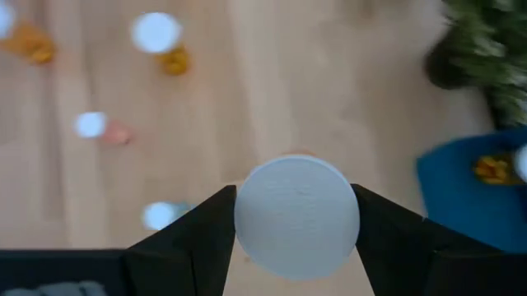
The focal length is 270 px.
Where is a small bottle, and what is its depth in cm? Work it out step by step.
Position in the image: (156, 28)
Edges: (153, 54), (179, 24)
Apparent size = sqrt((179 - 153)**2 + (54 - 24)**2) = 40 px
True size ~ 4.2 cm
Distance = focal length * true size / apparent size = 270 * 4.2 / 40 = 28.4 cm
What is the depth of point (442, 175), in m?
0.267
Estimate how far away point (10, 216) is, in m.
0.310
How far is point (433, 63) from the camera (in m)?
0.321
